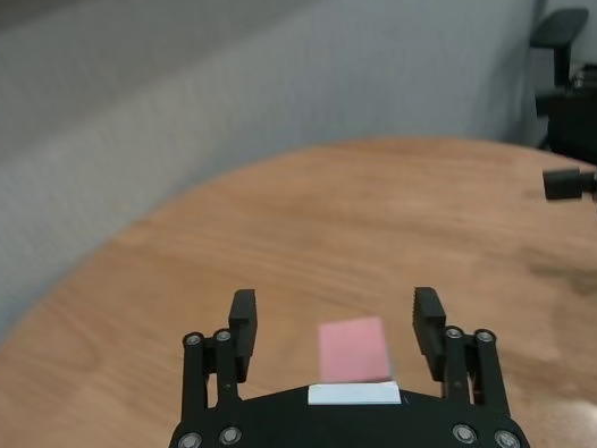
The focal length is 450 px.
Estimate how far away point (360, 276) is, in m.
0.345
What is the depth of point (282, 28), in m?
0.543
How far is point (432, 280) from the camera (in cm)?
32.8
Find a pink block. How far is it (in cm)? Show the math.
Location: (353, 352)
Edge pixels: (320, 352), (386, 349)
Size in pixels = √((386 − 320)² + (352 − 349)²) = 66 px
Actual size ≈ 2.9 cm
Distance = focal length × actual size ÷ size in pixels = 450 × 2.9 ÷ 66 = 19.8 cm
